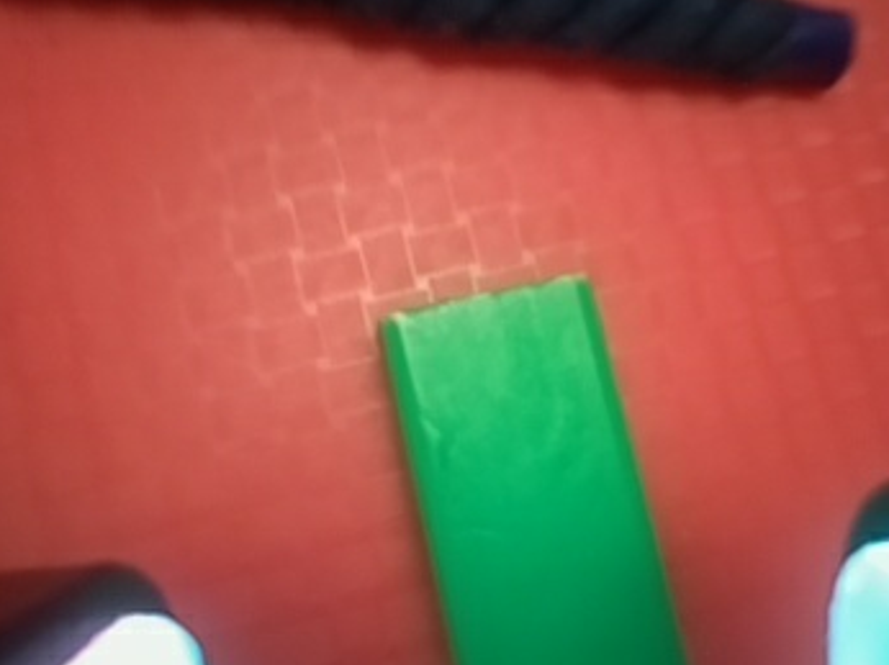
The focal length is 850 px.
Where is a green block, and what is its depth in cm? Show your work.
Location: (533, 532)
Edges: (430, 557), (651, 507)
Size in the image = √((651 - 430)² + (557 - 507)²) = 227 px
Physical size ≈ 2.9 cm
Distance from the camera = focal length × physical size / size in the image = 850 × 2.9 / 227 = 10.9 cm
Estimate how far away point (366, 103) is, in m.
0.13
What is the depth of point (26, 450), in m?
0.11
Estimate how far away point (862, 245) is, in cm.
14.0
